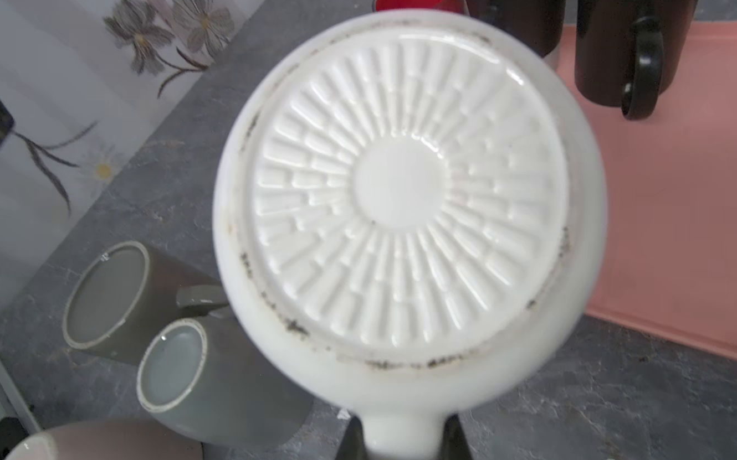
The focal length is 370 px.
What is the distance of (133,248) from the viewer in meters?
0.297

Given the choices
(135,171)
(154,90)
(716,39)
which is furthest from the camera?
(154,90)

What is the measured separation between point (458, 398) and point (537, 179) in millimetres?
43

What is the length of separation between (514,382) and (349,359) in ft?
0.106

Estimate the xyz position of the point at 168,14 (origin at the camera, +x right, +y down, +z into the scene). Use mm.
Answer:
(-317, -325, 631)

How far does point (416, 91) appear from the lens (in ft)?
0.277

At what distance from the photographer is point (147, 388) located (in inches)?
9.63

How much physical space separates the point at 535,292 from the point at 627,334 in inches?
8.74

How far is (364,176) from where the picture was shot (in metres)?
0.084

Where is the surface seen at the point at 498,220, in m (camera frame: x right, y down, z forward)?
(0.027, -0.002, 0.075)

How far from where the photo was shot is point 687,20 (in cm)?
24.5

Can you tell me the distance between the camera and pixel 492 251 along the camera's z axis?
0.240 ft

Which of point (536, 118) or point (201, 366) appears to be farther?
point (201, 366)

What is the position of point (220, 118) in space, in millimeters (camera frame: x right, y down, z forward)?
(-209, -151, 561)

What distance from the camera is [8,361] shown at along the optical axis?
0.490 metres

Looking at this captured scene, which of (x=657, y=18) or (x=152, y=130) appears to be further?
(x=152, y=130)

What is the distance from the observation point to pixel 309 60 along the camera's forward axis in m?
0.089

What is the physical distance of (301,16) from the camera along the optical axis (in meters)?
0.614

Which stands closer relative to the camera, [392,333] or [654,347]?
[392,333]

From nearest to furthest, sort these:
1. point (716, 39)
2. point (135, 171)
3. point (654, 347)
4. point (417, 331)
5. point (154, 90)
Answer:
point (417, 331), point (654, 347), point (716, 39), point (135, 171), point (154, 90)

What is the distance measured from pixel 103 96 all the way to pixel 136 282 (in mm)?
455

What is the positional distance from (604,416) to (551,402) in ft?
0.100

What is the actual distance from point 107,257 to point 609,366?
1.197 ft
